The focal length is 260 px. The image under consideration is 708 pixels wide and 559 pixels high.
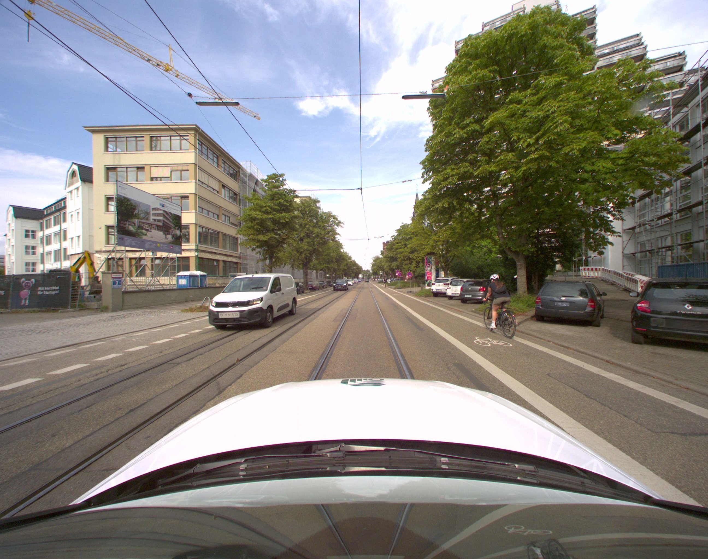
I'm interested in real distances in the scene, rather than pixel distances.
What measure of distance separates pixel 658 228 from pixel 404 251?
27.1m

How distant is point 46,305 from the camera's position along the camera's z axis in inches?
530

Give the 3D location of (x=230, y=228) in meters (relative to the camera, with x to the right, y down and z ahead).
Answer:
(-20.77, -7.85, 42.75)

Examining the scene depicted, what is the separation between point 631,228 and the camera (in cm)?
2179

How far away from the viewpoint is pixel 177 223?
61.7 feet

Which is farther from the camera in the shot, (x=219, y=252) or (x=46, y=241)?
(x=46, y=241)

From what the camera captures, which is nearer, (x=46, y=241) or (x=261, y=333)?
(x=261, y=333)

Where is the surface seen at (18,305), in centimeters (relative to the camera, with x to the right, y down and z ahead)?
(-1757, 138, 1369)

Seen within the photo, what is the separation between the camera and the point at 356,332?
299 inches

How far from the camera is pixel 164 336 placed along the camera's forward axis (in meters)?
7.63

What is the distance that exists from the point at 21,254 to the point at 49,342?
304ft

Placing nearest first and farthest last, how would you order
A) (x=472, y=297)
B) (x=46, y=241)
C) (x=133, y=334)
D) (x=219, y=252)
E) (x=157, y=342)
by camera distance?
(x=157, y=342)
(x=133, y=334)
(x=472, y=297)
(x=219, y=252)
(x=46, y=241)

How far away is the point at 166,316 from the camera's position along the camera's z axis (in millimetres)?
12155

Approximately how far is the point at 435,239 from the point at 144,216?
74.4 ft

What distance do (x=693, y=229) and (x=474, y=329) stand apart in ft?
59.7

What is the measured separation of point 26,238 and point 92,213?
148 feet

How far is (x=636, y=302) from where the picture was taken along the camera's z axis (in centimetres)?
610

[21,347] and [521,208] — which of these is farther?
[521,208]

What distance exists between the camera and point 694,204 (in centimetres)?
1476

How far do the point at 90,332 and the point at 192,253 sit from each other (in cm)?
2807

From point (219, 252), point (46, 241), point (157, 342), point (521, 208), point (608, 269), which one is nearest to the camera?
point (157, 342)

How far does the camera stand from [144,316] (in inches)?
480

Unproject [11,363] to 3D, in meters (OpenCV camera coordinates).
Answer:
(-7.02, 1.72, 5.35)
